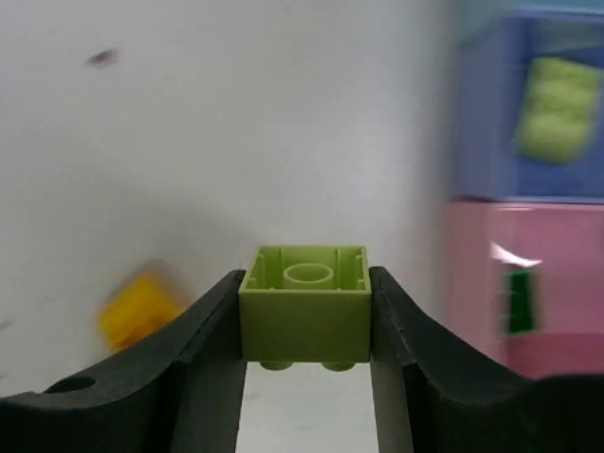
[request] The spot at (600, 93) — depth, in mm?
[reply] 271 mm
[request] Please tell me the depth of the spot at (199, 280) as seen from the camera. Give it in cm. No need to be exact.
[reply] 28 cm
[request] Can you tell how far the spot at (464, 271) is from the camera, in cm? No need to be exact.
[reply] 24 cm
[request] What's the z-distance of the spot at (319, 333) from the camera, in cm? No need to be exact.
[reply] 13 cm
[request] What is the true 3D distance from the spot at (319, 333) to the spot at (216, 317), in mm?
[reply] 30 mm
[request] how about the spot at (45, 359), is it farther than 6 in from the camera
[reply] yes
